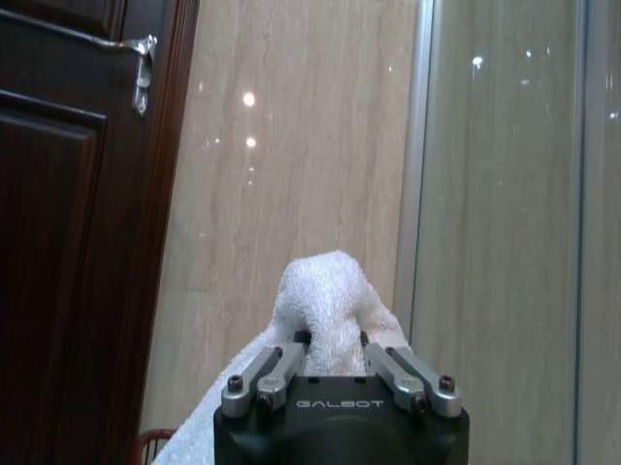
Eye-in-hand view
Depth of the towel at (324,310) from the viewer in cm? 18
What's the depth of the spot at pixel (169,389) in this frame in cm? 61
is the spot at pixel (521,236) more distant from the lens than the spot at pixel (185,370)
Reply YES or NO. NO.
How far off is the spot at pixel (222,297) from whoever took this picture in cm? 64
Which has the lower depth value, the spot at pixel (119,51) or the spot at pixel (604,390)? spot at pixel (604,390)
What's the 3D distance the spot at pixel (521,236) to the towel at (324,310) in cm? 38
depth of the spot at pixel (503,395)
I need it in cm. 43
